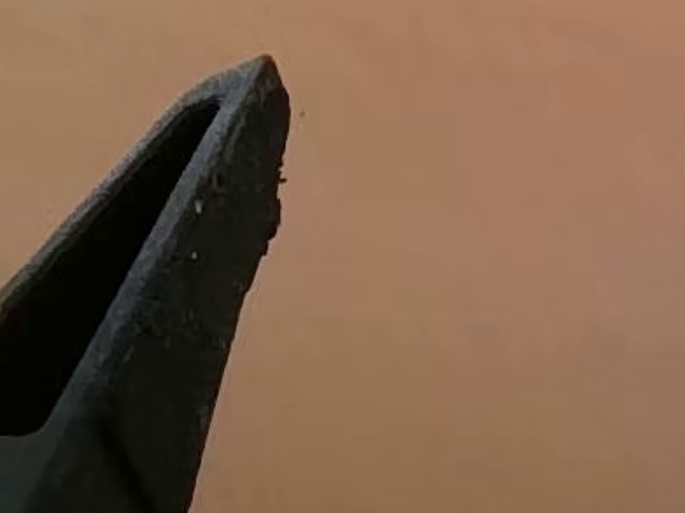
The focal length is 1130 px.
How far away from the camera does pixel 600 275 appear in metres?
0.255

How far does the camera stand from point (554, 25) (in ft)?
0.887

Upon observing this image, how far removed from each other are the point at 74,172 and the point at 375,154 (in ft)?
0.220

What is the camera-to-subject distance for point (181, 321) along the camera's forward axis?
9.8cm

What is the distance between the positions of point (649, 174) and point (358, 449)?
0.294ft

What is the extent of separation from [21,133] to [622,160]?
0.451ft

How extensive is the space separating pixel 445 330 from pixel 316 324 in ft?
0.093

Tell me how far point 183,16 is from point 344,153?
5.2 centimetres

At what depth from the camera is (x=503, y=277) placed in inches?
10.18

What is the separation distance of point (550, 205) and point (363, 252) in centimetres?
4.4

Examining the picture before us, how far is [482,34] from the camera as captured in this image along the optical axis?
272mm

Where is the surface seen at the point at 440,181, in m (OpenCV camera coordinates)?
(0.023, -0.017, 0.266)

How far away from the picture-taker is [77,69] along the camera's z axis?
284mm

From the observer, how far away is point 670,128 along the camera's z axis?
261 mm

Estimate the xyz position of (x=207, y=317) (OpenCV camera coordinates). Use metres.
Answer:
(-0.011, 0.005, 0.104)

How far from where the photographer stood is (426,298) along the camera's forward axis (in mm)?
260

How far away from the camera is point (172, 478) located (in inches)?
3.85

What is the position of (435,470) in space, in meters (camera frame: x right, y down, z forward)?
(0.021, 0.046, 0.251)
